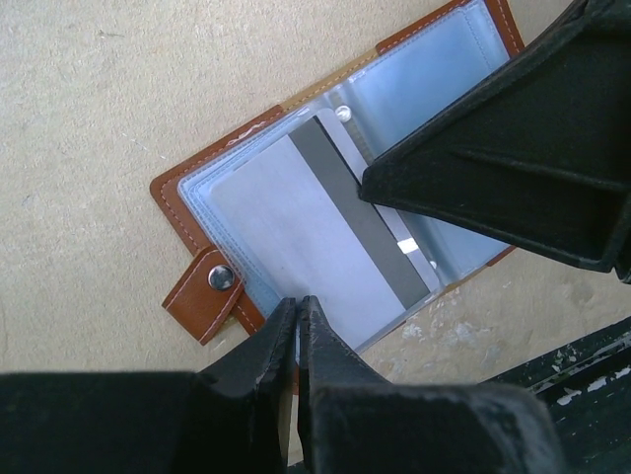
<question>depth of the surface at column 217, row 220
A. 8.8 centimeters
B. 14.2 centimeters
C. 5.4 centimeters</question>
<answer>B</answer>
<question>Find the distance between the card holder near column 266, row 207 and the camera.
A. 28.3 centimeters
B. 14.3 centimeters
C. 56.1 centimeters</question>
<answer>B</answer>
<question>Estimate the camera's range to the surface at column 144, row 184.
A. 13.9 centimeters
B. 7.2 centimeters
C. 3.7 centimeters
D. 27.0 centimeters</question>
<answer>A</answer>
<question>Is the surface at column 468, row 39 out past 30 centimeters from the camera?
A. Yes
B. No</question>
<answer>B</answer>
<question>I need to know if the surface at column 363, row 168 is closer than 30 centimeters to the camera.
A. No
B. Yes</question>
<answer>B</answer>
